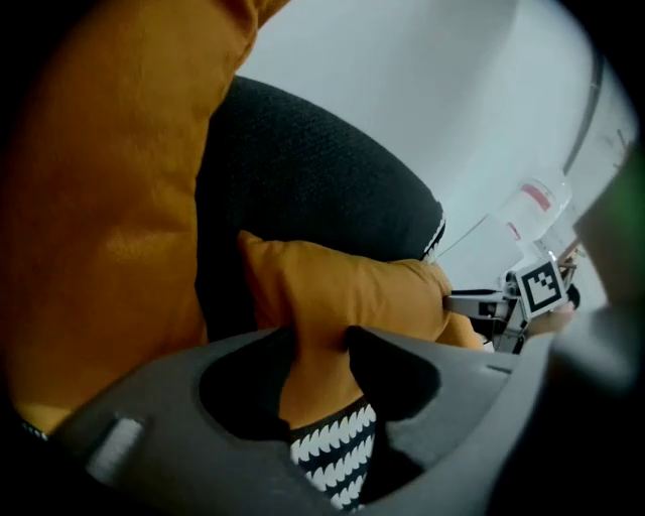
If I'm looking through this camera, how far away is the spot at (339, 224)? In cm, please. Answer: about 17.0 cm
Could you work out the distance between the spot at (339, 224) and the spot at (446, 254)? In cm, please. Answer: about 85.0 cm
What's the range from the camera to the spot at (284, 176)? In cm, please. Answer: about 11.9 cm
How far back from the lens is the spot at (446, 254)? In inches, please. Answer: about 27.6 in
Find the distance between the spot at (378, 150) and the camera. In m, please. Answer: about 0.155 m
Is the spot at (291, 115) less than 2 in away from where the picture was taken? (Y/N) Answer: N
